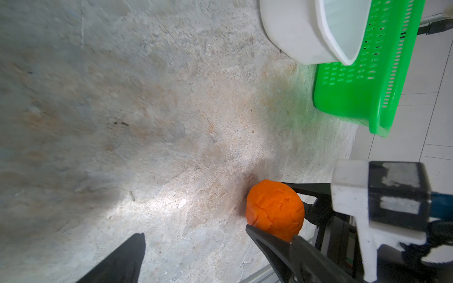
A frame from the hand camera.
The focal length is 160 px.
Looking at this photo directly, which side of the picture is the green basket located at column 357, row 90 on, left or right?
Right.

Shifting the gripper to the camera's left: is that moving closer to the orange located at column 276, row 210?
No.

